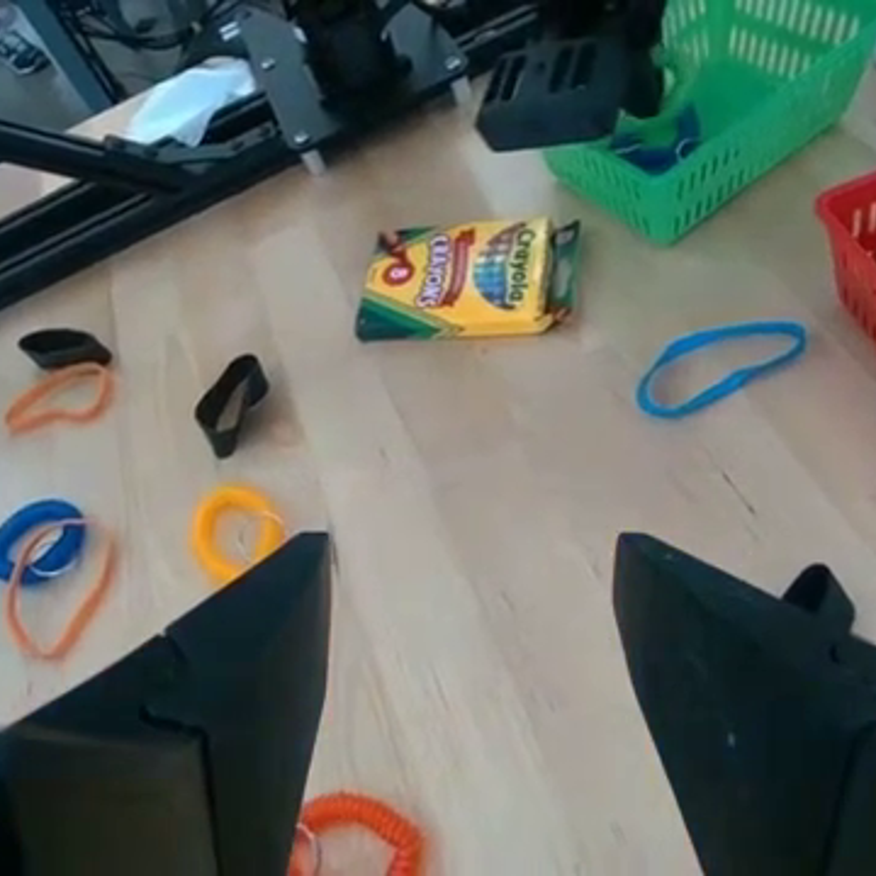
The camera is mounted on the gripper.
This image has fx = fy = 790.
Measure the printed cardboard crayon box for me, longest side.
11 cm
